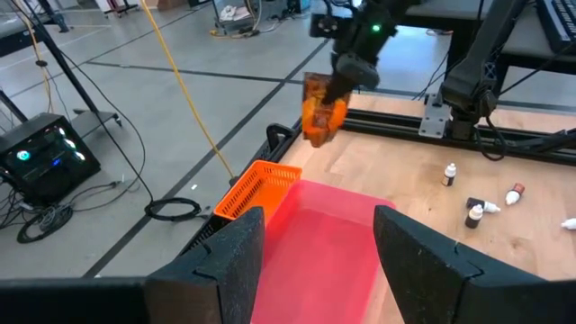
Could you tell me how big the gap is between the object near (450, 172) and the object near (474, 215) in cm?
8.3

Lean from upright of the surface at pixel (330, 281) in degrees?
88

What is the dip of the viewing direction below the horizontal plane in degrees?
41

